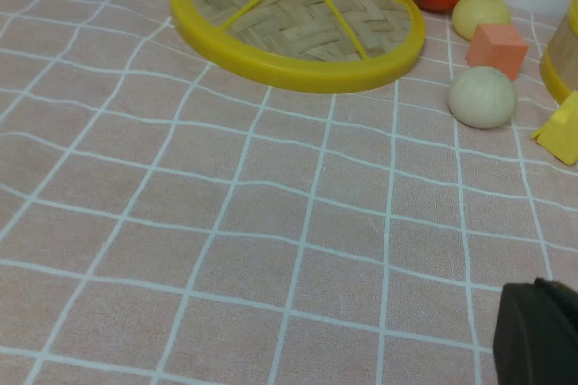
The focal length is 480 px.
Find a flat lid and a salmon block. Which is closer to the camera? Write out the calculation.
Flat lid: pixel (299, 75), depth ≈ 35.4 cm
Salmon block: pixel (496, 49), depth ≈ 40.5 cm
Depths: 35.4 < 40.5
Closer to the camera: flat lid
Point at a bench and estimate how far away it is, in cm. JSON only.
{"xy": [267, 241], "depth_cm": 26.0}
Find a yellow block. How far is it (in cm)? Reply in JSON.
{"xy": [573, 127], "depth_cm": 34.8}
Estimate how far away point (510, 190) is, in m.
0.330
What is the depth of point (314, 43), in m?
0.370
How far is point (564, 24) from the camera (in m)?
0.428
